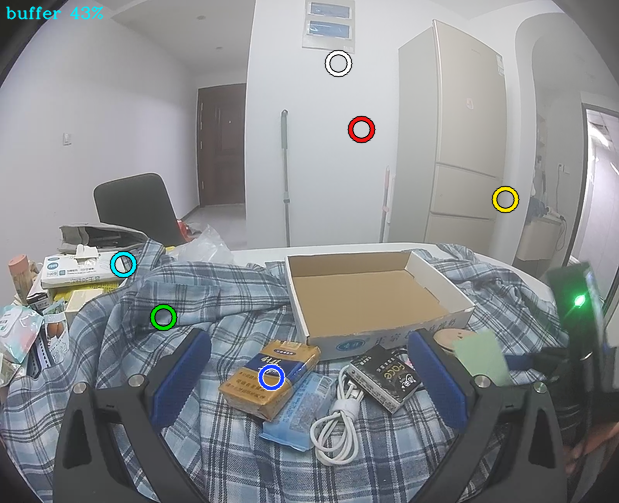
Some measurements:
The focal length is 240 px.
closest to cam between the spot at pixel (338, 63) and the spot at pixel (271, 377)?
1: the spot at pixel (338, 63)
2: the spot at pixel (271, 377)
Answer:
2
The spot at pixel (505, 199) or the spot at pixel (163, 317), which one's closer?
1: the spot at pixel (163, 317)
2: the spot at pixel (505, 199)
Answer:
1
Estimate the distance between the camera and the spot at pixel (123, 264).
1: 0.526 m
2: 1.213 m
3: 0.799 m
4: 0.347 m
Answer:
4
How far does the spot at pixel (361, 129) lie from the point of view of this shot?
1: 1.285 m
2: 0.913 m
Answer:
1
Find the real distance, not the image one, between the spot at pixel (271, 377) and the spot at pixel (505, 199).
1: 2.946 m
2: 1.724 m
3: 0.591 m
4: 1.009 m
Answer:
2
